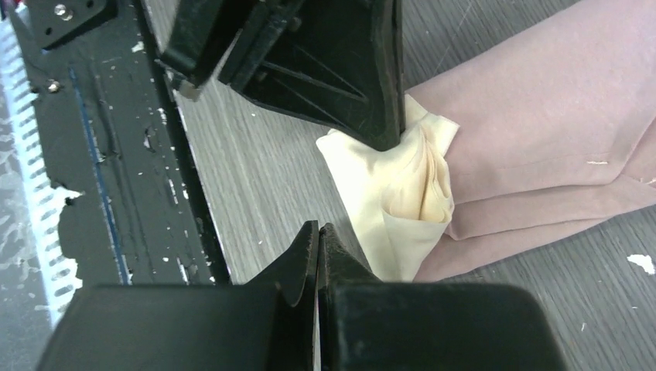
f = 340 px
Question: Could you tell me how far apart the spot at pixel (321, 179) and the spot at pixel (111, 281) really are?
Answer: Approximately 152 mm.

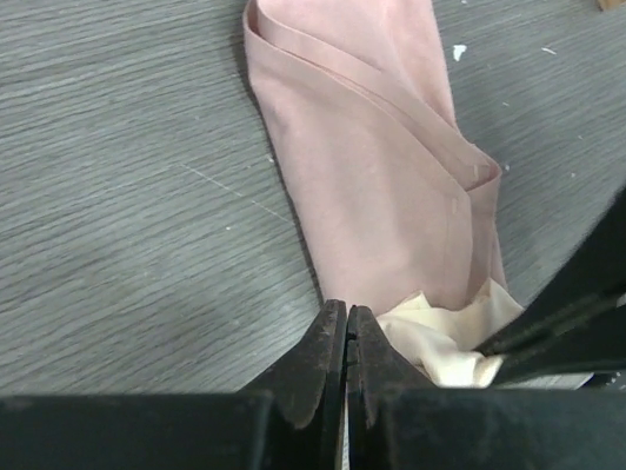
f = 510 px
Question: Could you tell me how far apart the spot at pixel (39, 28) and the spot at pixel (39, 243) really are?
Answer: Approximately 73 mm.

